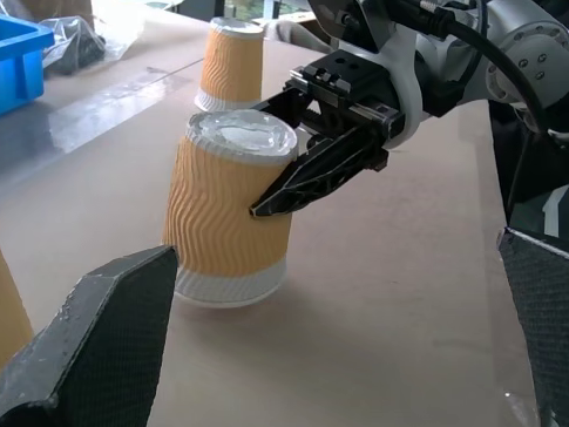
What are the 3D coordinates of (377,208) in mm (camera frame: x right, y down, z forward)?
(76, -4, 382)

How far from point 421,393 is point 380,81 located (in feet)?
0.554

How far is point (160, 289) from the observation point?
0.090 meters

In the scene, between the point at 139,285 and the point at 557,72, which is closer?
the point at 139,285

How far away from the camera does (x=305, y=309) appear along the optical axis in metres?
0.273

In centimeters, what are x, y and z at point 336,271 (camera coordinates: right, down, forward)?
(3.4, 3.9, 30.6)

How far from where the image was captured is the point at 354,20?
23.9 centimetres

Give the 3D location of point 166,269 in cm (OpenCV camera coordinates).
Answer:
(-2.4, 1.1, 9.5)

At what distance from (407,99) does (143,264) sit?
8.53 inches

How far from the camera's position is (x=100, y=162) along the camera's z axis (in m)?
0.373

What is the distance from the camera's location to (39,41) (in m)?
0.400

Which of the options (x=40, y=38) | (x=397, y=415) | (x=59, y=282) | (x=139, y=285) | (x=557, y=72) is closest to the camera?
(x=139, y=285)

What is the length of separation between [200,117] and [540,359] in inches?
7.36

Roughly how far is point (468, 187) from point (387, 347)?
0.794 feet

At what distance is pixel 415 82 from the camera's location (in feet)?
0.868

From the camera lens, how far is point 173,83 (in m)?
0.537

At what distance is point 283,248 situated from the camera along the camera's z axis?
25.9 cm

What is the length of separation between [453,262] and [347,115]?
0.489 feet

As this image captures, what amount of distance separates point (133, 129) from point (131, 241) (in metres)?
0.168

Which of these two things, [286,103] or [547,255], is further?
[286,103]

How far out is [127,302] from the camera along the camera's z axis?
75 mm

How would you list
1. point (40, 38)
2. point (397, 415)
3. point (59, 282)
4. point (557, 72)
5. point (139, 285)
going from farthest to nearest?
point (40, 38) → point (557, 72) → point (59, 282) → point (397, 415) → point (139, 285)

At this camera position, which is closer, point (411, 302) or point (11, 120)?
point (411, 302)
